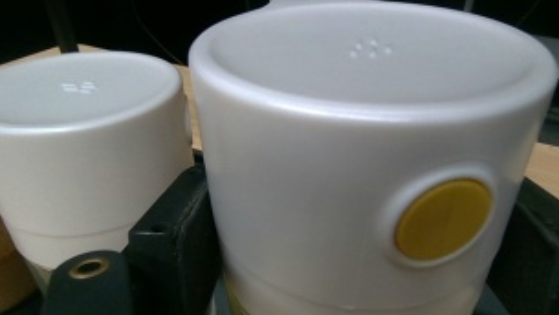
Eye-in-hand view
The spot at pixel (32, 118) sits 9.5 centimeters from the camera.
The direct distance between the spot at pixel (125, 174) and the jar at (365, 187) works out to 7.6 centimeters.
The depth at the spot at pixel (83, 154) is 9.6 centimeters.
Along the camera's viewing axis, the jar at (365, 187) is 4.4 centimeters out.
The camera is separated from the spot at pixel (125, 174) by 10.4 centimeters.
Between the spot at pixel (77, 129) and the spot at pixel (173, 79), the one lying at greater depth is the spot at pixel (173, 79).
Straight-line distance, the spot at pixel (83, 154) to the spot at pixel (63, 88): 2.4 centimeters.
